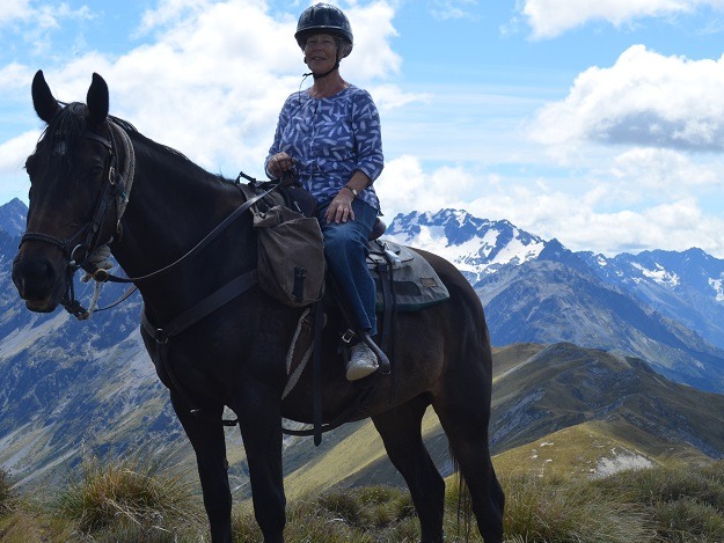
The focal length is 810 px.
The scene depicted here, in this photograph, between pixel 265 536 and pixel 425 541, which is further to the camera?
pixel 425 541

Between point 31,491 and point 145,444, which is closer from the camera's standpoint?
point 31,491

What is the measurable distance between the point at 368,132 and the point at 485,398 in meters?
3.16

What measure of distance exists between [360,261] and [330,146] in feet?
3.93

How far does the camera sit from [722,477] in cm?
1781

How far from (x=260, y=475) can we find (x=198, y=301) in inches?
59.4

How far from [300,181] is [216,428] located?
2.47 m

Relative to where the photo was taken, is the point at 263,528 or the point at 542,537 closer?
the point at 263,528

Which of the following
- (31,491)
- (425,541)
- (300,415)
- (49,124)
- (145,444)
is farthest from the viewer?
(145,444)

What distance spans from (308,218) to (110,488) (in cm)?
447

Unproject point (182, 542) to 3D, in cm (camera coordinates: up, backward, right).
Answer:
(-266, -797, -176)

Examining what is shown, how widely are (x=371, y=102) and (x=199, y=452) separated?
11.8 feet

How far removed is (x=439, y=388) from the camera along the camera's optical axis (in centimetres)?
858

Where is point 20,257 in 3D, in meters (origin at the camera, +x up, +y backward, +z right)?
(0.09, -5.60, -2.34)

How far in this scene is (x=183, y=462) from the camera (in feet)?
34.9

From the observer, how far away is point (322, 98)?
785 centimetres

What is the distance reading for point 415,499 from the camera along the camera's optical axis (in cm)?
882

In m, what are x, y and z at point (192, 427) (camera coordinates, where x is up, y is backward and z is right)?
(-1.37, -7.14, -1.48)

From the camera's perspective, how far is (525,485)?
11571mm

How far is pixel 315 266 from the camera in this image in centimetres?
690

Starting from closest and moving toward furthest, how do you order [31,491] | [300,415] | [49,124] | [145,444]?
[49,124]
[300,415]
[31,491]
[145,444]

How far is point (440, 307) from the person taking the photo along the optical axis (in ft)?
27.7

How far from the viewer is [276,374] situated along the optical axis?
667 centimetres
